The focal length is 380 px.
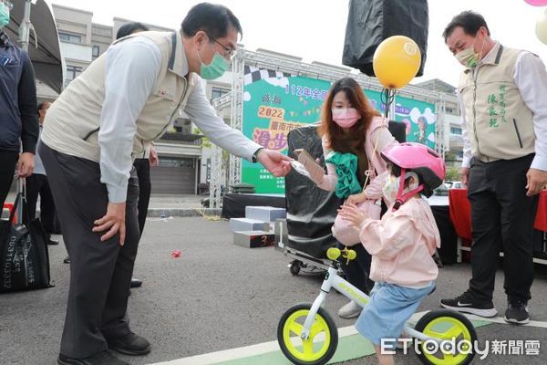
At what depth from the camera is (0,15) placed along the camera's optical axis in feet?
7.72

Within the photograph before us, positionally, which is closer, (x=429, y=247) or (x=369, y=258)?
(x=429, y=247)

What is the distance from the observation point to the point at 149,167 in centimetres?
266

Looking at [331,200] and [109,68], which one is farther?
[331,200]

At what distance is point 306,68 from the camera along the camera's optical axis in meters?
9.95

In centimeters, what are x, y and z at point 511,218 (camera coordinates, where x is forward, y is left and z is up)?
(217, -135, -20)

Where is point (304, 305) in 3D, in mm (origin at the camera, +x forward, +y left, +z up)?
(1705, -136, -546)

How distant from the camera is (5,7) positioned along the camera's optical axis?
240 cm

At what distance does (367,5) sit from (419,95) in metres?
10.2

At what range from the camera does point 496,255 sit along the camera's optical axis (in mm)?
2309

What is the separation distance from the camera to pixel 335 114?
212 centimetres

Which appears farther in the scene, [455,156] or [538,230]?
[455,156]

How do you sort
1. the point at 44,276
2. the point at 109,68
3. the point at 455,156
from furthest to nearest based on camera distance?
the point at 455,156
the point at 44,276
the point at 109,68

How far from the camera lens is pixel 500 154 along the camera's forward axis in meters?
2.22

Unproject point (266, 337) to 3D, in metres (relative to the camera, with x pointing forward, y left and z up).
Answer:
(1.98, 0.04, -0.80)

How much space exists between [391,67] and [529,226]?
1.35m

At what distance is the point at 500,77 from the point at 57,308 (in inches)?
117

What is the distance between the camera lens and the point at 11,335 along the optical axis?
1.91 metres

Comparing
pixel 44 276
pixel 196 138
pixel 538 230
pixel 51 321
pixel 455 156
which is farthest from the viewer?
pixel 455 156

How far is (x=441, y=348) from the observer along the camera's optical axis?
1617mm

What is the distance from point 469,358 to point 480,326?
2.06 feet

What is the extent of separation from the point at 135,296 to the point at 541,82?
2817 millimetres

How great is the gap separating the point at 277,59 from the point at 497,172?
7774 mm
